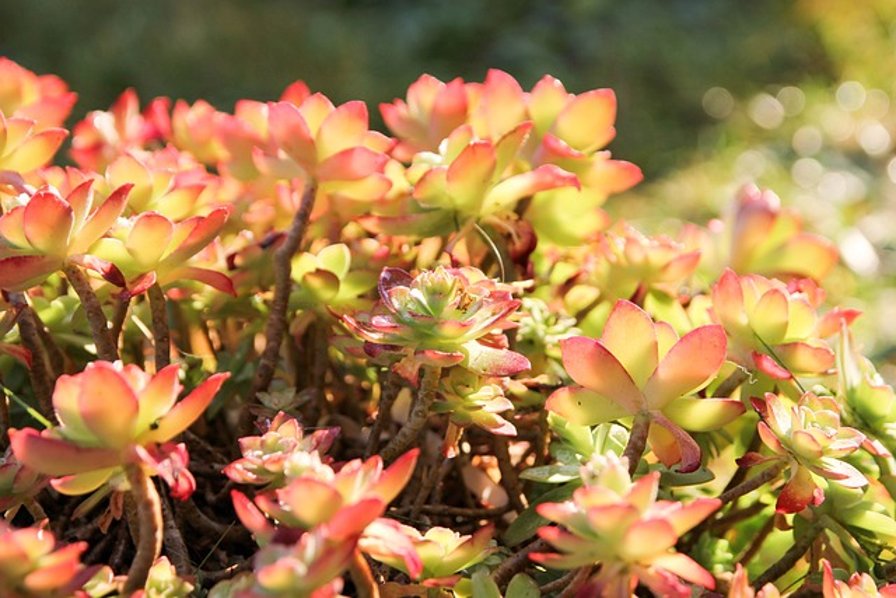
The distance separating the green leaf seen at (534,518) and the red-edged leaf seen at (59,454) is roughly 0.161 m.
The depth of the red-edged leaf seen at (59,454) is 0.432 m.
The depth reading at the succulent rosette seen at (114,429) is 0.438 m.
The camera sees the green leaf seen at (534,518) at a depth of 0.525 m.
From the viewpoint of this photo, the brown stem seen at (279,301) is 0.558 m away.
